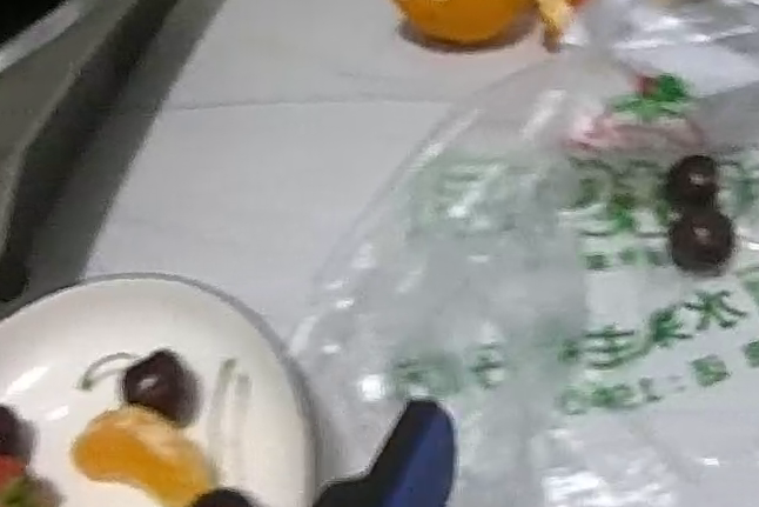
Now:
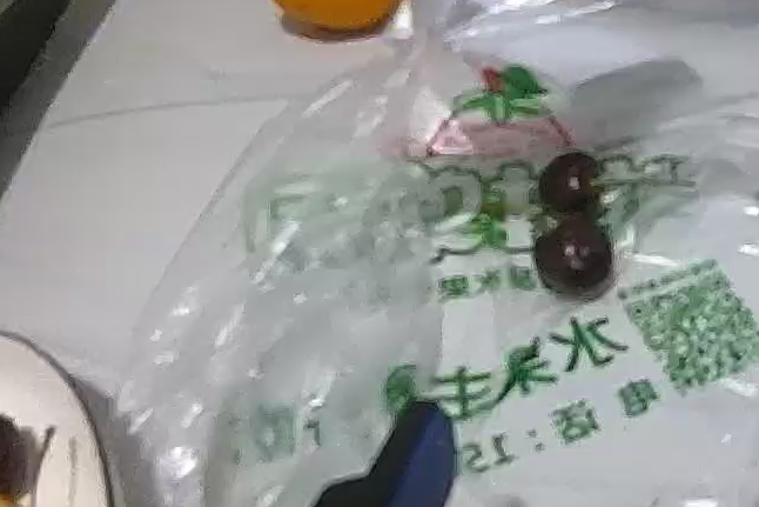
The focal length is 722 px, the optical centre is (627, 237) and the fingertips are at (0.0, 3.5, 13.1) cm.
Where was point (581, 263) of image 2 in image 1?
[712, 243]
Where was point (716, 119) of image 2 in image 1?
out of view
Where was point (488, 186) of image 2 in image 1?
[618, 180]
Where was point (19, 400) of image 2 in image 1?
[190, 338]
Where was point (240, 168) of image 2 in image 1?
[424, 148]
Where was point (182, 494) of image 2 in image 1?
[375, 414]
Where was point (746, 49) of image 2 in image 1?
out of view
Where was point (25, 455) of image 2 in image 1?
[195, 387]
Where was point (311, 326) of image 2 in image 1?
[475, 285]
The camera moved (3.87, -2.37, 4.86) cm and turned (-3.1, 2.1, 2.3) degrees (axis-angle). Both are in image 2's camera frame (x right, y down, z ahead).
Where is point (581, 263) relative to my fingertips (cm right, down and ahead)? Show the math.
Match in image 1: (712, 243)
Lens distortion: small
Corrected for the turn = (712, 243) rotated by (3.1, -2.1, -2.3) degrees = (685, 201)
Disparity in x = 685 - 581 = 104 px
Pixels from centre = 685 - 627 = 58 px
Depth = (focal length * move right - pixels from centre * move ahead) / disparity = (722 * 3.87 - 58 * 4.86) / 104 = (2794.14 - 281.88) / 104 = 2512.26 / 104 = 24.2 cm
Right of the camera = (x - centre x) * depth / focal length = (581 - 627) * 24.2 / 722 = -1.5 cm
Down from the camera = (y - centre y) * depth / focal length = (263 - 237) * 24.2 / 722 = 0.9 cm
From the fingertips = (right, down, depth) - fingertips = (-1.5, 0.9, 24.2) - (0.0, 3.5, 13.1) = (-1.5, -2.6, 11.1) cm
Between the fingers? no
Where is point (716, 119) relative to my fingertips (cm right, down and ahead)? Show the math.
Match in image 1: out of view, so can't triangulate
Estimated depth ~ 28.5 cm
Right of the camera = (x - centre x) * depth / focal length = (716 - 627) * 28.5 / 722 = 3.5 cm
Down from the camera = (y - centre y) * depth / focal length = (119 - 237) * 28.5 / 722 = -4.7 cm
From the fingertips = (right, down, depth) - fingertips = (3.5, -4.7, 28.5) - (0.0, 3.5, 13.1) = (3.5, -8.2, 15.4) cm
Between the fingers? no
